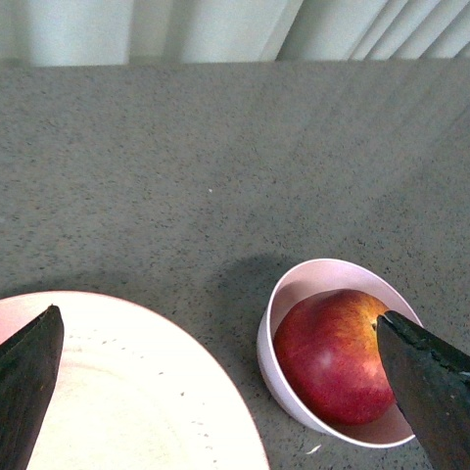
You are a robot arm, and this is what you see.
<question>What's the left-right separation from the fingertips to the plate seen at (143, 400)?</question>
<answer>3 cm to the left</answer>
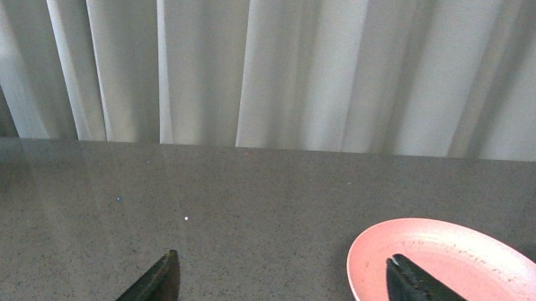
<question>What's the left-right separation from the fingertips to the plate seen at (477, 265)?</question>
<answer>27 cm to the right</answer>
